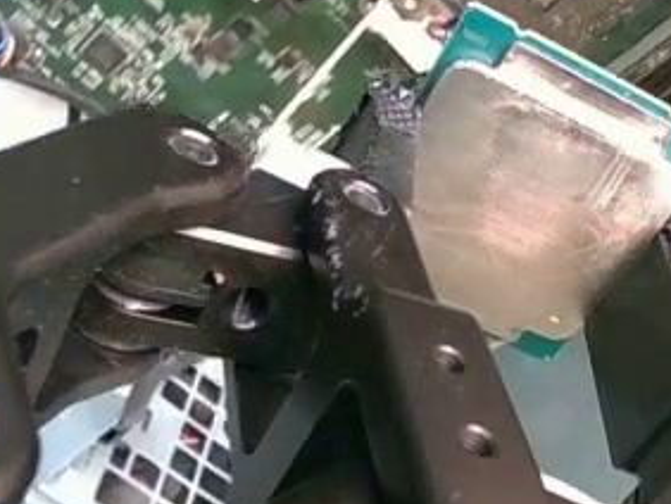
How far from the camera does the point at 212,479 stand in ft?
1.172

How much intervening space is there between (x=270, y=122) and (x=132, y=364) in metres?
0.218

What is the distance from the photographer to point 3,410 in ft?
0.221

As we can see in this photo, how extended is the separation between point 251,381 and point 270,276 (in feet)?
0.044

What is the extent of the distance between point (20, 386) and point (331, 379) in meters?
0.033

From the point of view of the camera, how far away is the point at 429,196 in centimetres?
14.5

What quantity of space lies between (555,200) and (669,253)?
0.020 metres

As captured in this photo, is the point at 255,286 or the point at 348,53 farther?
the point at 348,53

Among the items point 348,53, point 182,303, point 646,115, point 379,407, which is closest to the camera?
point 379,407

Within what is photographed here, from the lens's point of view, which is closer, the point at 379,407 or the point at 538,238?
the point at 379,407

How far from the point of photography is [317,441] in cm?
9.6

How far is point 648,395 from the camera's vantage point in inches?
5.01

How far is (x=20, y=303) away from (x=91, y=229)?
0.035 ft

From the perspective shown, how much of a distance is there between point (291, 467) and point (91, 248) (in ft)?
0.097

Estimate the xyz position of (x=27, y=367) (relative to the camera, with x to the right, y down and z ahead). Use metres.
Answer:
(-0.027, 0.010, 0.088)

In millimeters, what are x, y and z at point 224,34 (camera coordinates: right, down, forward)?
(-33, -67, 297)

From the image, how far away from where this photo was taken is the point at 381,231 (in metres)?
0.110

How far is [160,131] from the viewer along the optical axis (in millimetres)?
107

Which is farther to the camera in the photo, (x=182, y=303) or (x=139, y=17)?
(x=139, y=17)

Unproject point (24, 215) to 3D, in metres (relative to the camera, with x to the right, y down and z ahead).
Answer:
(-0.027, -0.003, 0.086)

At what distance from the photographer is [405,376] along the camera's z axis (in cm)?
8.2

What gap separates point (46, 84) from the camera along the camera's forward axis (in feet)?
1.003

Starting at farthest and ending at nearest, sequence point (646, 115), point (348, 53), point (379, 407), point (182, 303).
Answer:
point (348, 53), point (646, 115), point (182, 303), point (379, 407)
